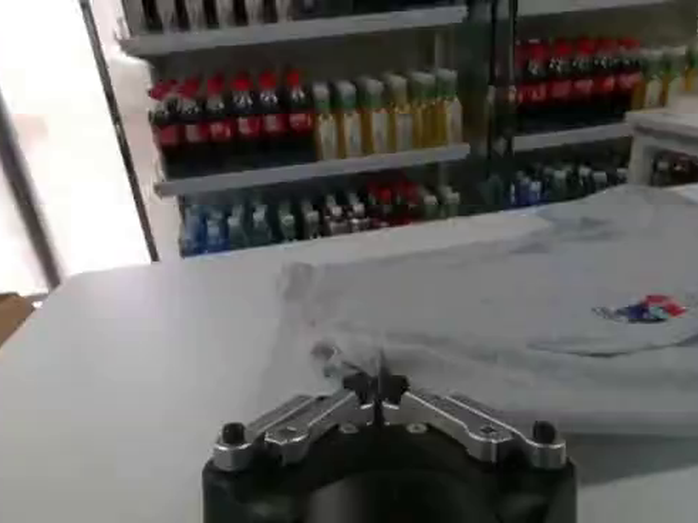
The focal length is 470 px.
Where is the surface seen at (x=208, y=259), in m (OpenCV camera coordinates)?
(-0.170, -0.002, 0.566)

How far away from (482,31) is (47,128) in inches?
63.33

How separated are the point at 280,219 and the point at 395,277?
3.199 feet

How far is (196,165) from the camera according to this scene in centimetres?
129.5

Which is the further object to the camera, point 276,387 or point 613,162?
point 613,162

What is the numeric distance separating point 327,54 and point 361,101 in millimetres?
327

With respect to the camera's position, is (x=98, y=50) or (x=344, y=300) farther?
(x=98, y=50)

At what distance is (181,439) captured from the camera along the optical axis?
29.6 cm

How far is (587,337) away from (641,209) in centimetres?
31.0

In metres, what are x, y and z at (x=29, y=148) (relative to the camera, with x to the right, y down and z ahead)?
(-1.238, -0.437, 1.798)

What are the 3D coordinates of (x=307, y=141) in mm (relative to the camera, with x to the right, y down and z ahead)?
(-115, -336, 1318)

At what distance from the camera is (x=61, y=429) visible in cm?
31.2

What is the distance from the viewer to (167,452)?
0.287 metres

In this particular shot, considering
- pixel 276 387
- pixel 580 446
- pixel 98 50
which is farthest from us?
pixel 98 50

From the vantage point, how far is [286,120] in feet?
4.174

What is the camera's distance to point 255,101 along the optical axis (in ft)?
4.109

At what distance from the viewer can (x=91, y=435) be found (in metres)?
0.305

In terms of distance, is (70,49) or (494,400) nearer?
(494,400)

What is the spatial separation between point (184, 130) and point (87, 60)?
0.812 metres

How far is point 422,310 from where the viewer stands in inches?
16.20

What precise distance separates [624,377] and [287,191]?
52.52 inches

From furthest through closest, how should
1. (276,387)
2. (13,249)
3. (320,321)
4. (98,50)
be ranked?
1. (13,249)
2. (98,50)
3. (320,321)
4. (276,387)

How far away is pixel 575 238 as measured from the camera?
525 millimetres
